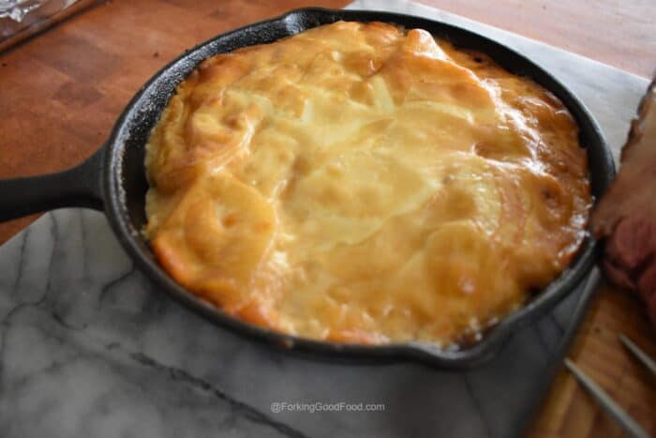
Would you say the golden brown cheese crust at (364, 187) lies more than 30 cm from where the camera is? Reply YES or NO.
Answer:
YES
How long would a straight line from the point at (198, 208) to the golden brown cheese crust at (364, 187) be?
Answer:
8.2 cm
How far does the point at (612, 254) lie from the point of view of this shot?
Answer:
39.0 cm
Could you work out the distance between the point at (612, 254) and the point at (461, 295)?
Answer:
7.2 cm
Please report the distance between the lens and the point at (198, 208).
Answer:
41.7 cm
Depth to the point at (211, 336), please.
Answer:
42.1 cm
What's the z-distance of the point at (461, 295) from the camera?
Answer:
38.5 cm
